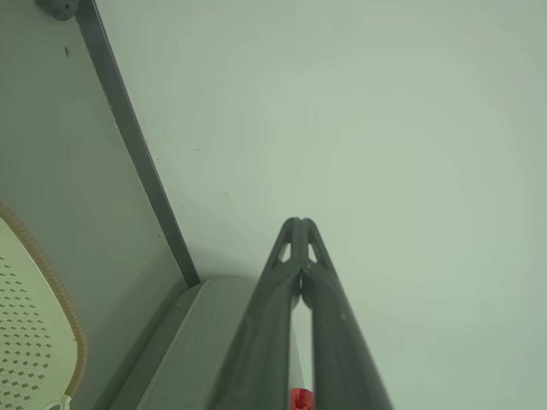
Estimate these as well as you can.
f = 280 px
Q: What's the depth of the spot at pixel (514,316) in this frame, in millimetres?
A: 678
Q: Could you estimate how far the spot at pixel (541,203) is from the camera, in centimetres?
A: 53.5
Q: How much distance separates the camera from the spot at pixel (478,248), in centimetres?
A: 62.3
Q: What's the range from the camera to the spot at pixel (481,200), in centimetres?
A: 56.9
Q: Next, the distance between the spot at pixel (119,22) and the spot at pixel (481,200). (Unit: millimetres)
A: 848
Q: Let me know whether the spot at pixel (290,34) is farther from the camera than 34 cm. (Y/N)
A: Y
